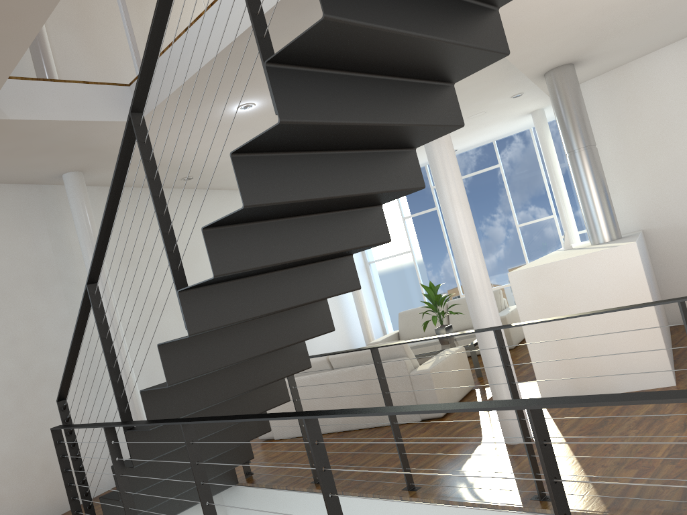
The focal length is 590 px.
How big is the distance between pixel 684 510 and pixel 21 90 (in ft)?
12.3

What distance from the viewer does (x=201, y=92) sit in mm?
3655

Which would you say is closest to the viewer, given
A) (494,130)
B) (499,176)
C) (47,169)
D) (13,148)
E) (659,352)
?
(659,352)

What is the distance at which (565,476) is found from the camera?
2536mm

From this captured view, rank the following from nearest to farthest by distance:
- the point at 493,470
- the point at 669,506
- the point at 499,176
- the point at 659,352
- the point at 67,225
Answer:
the point at 669,506 < the point at 493,470 < the point at 659,352 < the point at 67,225 < the point at 499,176

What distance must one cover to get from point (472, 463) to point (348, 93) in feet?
6.60

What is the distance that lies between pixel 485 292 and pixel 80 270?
10.8ft

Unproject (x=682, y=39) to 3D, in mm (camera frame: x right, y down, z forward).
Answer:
(2615, -1799, 4587)

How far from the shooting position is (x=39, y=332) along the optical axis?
14.2 feet

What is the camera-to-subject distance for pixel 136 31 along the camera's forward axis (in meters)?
3.84

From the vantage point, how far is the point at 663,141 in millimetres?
4796

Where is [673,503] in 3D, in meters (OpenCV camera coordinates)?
(1.15, 0.80, 2.07)

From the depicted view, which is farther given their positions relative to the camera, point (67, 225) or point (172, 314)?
point (172, 314)

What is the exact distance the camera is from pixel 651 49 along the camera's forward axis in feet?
15.2

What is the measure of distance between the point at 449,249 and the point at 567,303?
16.1 feet

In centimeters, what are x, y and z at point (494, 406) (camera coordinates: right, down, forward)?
(31, 27, 122)

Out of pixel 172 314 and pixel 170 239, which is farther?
pixel 172 314

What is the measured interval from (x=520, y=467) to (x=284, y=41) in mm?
2500

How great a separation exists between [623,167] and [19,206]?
4.84 meters

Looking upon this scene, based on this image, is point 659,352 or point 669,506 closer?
point 669,506

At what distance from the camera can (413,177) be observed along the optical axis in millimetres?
2371

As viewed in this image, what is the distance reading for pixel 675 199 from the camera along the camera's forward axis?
480cm

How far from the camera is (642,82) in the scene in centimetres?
483
